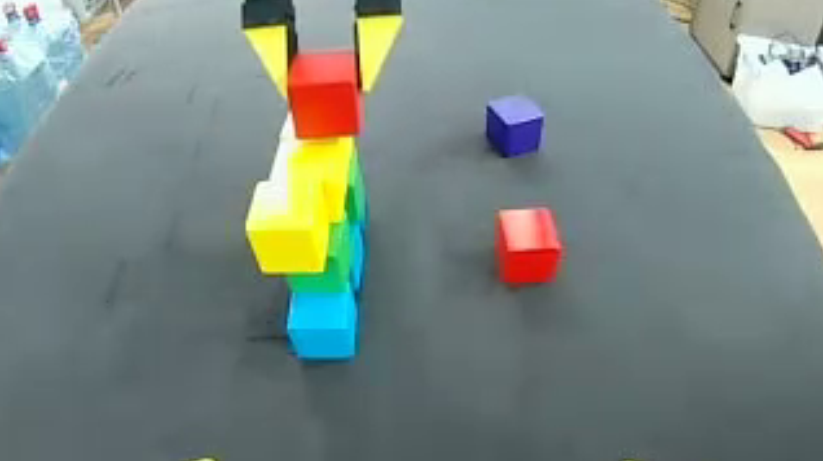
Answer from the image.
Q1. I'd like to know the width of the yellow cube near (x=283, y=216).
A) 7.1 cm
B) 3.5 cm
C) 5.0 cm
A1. B) 3.5 cm

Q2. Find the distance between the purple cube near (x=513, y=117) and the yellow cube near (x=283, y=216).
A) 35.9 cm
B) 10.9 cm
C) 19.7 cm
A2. C) 19.7 cm

